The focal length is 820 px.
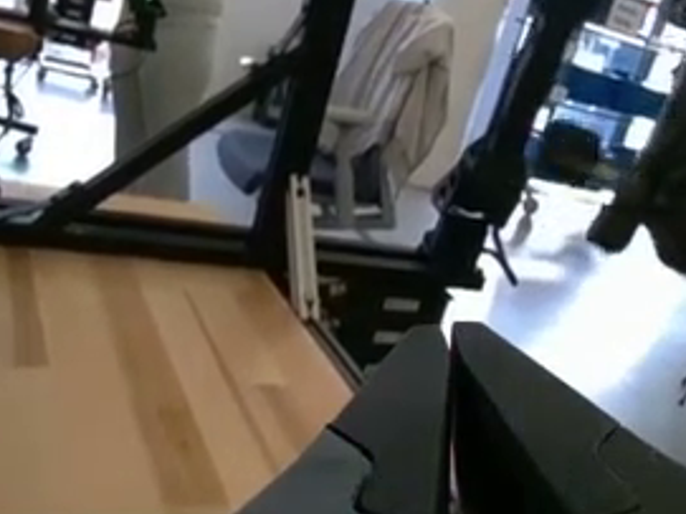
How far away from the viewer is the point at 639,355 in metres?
3.55

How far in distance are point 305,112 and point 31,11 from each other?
1441 mm

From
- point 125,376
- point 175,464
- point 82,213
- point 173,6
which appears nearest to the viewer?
point 175,464

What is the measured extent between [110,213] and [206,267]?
0.12 meters

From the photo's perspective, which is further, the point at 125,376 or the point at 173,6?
the point at 173,6

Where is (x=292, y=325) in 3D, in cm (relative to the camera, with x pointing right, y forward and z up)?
(-4.6, 76.2, -6.2)

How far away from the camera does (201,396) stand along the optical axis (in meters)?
0.60

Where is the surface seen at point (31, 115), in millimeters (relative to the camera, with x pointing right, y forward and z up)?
(-1343, 3553, 614)

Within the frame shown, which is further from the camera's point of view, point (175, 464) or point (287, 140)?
point (287, 140)

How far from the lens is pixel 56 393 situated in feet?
1.83

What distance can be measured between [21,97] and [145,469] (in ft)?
11.59

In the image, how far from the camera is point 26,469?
479mm

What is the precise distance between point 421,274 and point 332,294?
0.387 ft

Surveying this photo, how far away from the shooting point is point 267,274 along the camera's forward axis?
2.821 ft

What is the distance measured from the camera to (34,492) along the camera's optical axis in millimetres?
463

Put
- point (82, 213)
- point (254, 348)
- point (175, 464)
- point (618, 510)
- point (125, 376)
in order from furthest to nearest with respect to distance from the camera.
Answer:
point (82, 213) → point (254, 348) → point (125, 376) → point (175, 464) → point (618, 510)

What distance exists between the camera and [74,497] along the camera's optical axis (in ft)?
1.53

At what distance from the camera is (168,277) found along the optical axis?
0.79 m

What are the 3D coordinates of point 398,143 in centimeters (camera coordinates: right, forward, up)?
(20.1, 292.8, 41.0)

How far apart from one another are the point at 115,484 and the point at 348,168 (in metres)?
2.33

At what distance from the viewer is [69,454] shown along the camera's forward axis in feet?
1.65

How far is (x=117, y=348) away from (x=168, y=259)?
208 mm

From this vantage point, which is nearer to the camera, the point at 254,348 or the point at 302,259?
the point at 254,348
